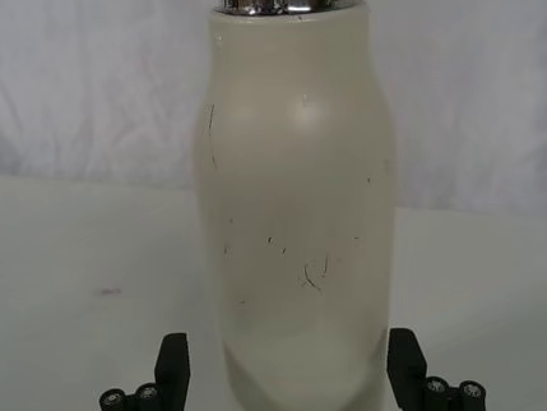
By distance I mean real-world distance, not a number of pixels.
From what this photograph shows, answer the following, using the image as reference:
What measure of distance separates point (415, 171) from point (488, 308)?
185 mm

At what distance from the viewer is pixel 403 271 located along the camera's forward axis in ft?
1.293

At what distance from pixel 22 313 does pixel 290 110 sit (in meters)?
0.318

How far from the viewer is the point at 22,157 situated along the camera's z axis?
2.190 feet

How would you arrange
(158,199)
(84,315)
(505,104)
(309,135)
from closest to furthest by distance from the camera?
(309,135) < (84,315) < (505,104) < (158,199)

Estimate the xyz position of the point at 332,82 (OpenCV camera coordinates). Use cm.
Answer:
(1.7, -3.6, 14.5)

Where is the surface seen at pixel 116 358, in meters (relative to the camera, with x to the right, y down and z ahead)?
(-0.101, 0.098, 0.324)

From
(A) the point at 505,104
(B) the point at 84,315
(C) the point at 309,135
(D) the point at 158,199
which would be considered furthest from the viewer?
(D) the point at 158,199

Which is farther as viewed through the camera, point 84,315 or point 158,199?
point 158,199

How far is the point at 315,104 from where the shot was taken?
0.139m

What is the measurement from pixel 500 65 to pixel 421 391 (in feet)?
1.200

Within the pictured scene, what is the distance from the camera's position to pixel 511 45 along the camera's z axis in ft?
1.385

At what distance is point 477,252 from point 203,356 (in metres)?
0.235

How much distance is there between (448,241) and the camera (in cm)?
42.7

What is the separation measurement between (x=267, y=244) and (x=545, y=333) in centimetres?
25.3

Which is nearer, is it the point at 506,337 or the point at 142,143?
the point at 506,337

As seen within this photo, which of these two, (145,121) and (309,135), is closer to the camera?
(309,135)

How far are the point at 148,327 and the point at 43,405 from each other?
0.260 feet

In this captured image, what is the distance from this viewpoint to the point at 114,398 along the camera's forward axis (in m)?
0.148

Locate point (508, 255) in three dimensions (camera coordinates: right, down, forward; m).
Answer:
(0.186, 0.040, 0.401)

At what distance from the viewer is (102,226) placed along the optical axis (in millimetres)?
480

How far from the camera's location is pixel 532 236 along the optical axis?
424mm

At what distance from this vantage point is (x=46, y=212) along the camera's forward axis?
0.511m
